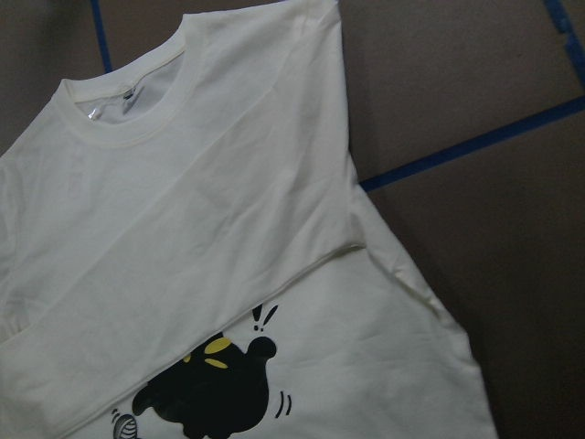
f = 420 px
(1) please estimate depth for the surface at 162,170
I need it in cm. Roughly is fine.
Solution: I'd estimate 42 cm.
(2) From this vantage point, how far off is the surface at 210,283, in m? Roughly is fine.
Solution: It's about 0.39 m away.
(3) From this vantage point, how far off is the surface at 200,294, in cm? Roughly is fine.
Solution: Depth: 39 cm.
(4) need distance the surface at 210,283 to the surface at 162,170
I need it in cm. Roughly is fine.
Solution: 13 cm
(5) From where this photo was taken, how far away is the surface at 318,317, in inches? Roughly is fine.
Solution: The camera is 14 in from the surface at 318,317.
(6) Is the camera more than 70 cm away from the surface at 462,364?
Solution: No
